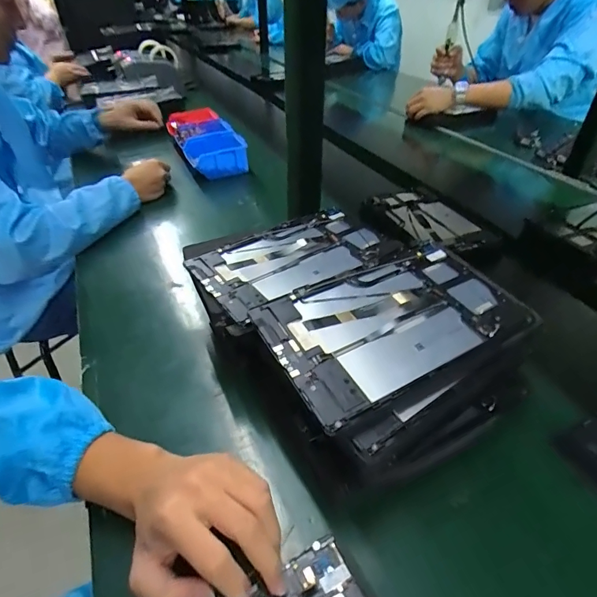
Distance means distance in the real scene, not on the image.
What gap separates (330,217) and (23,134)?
0.962 metres

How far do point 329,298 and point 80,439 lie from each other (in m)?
0.264

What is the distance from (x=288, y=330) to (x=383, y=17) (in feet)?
7.121

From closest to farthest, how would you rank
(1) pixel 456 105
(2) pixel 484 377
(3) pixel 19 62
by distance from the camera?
(2) pixel 484 377
(1) pixel 456 105
(3) pixel 19 62

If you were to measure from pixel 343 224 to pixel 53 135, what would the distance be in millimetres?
936

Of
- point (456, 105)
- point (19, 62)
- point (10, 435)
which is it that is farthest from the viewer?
point (19, 62)

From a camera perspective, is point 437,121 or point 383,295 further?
point 437,121

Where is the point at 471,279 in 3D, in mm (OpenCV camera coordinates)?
(186, -20, 425)

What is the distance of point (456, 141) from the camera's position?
132.0cm

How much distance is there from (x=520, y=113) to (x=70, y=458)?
4.674ft

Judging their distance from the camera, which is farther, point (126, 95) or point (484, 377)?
point (126, 95)

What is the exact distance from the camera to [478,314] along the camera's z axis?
1.271ft

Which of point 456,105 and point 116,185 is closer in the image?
point 116,185

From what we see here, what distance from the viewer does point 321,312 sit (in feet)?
1.282

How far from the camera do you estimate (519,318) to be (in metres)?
0.384

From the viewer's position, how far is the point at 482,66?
57.55 inches

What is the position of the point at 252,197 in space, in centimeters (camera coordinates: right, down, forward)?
(-9.8, -21.6, 85.1)

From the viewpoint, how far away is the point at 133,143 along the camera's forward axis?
3.604ft

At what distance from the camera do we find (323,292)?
0.408m

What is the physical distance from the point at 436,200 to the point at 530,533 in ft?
1.943

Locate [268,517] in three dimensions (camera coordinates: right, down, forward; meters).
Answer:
(-0.023, 0.168, 0.305)

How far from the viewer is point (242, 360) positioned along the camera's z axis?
1.880 feet

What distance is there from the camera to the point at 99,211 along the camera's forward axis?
2.360ft
